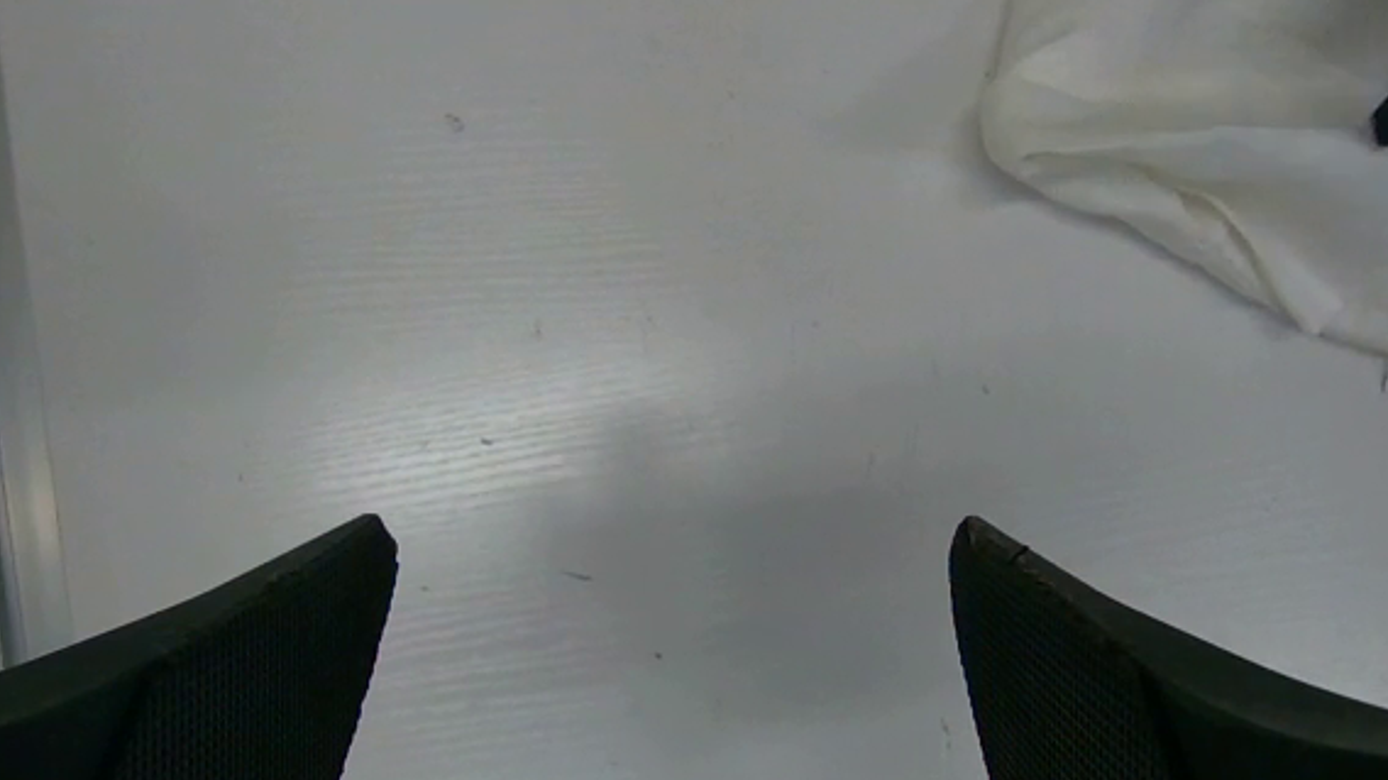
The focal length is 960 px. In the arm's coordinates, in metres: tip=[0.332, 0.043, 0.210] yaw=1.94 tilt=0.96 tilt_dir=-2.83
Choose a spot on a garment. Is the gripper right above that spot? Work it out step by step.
Garment: pixel (1196, 72)
Going straight down, the gripper lands at: (647, 512)
Error right in the image ≈ 0.209 m
Error up in the image ≈ 0.170 m
Image right, in the arm's axes = (cos(yaw), sin(yaw)) = (cos(1.94), sin(1.94)) = (-0.361, 0.933)
Image up, in the arm's axes = (-sin(yaw), cos(yaw)) = (-0.933, -0.361)
Move = error right · image right + error up · image up = 0.209 · (-0.361, 0.933) + 0.170 · (-0.933, -0.361) = (-0.234, 0.134) m
New position = tip + move = (0.332, 0.043) + (-0.234, 0.134) = (0.098, 0.177) m
Length of the move = √((-0.234)² + 0.134²) = 0.270 m
Lined up (within 0.02 m)? 0.270 ≥ 0.02, so no
